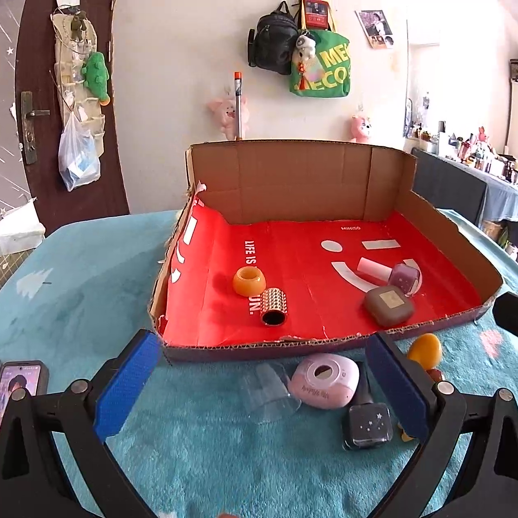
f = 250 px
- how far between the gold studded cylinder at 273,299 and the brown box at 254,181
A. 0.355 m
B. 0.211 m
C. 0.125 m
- B
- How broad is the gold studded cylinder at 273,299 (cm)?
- 2.4 cm
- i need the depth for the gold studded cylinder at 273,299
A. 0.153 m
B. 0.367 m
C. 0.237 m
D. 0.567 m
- C
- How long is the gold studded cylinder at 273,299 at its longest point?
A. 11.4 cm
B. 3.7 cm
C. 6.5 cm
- B
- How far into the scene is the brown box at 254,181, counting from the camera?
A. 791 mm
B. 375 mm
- B
